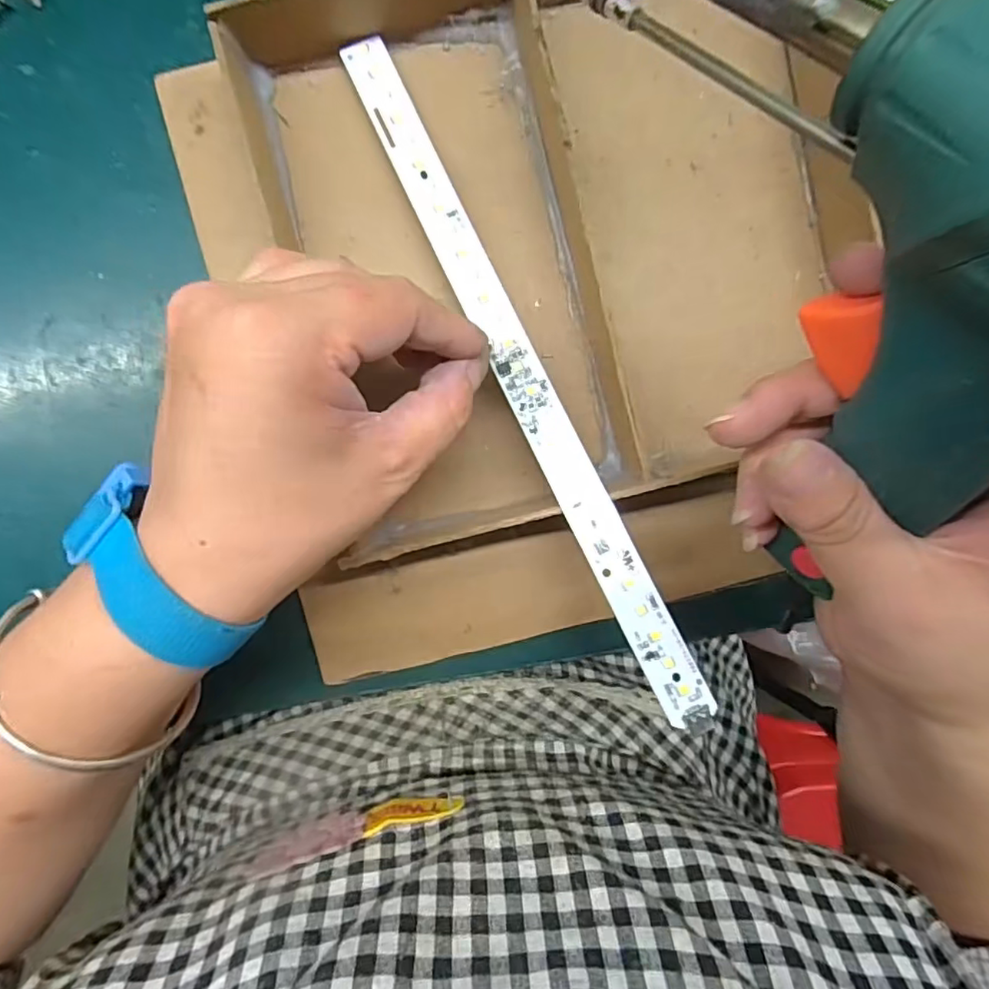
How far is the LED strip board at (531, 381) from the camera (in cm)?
22.2
